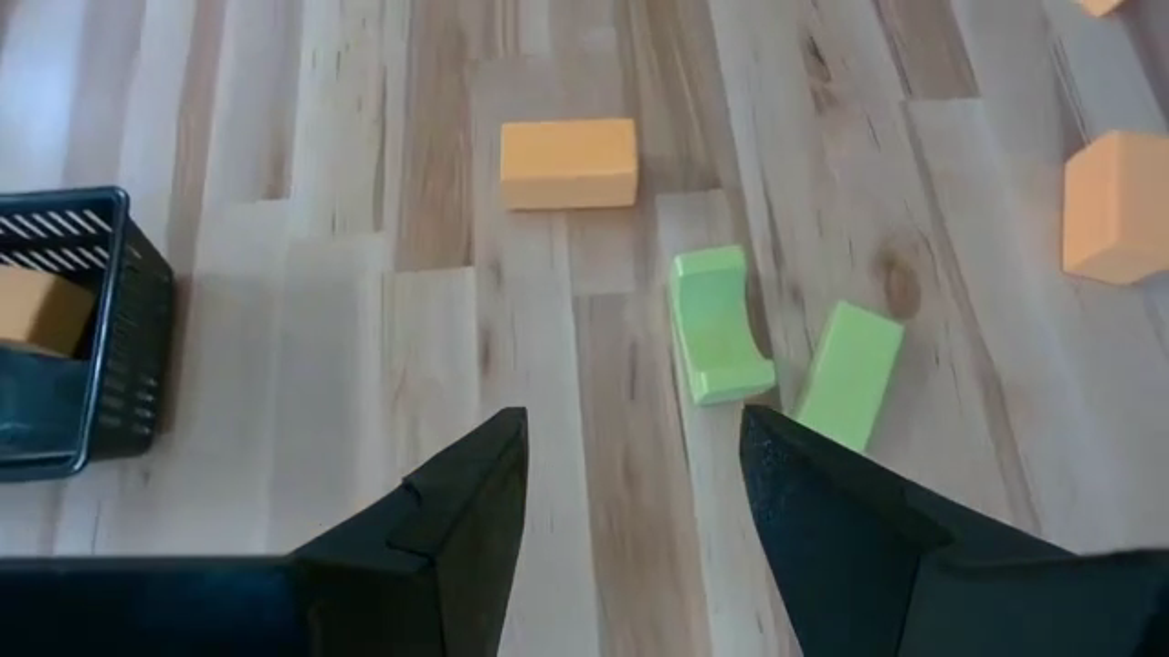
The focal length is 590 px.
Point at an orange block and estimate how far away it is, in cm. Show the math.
Position in the image: (568, 163)
Edges: (502, 166), (639, 162)
Span in the image = √((639 - 502)² + (166 - 162)²) = 137 px
Actual span ≈ 6.1 cm
Depth = focal length · actual span / span in the image = 590 · 6.1 / 137 = 26.3 cm
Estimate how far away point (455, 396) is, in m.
0.262
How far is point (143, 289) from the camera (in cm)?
24.8
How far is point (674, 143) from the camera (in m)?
0.299
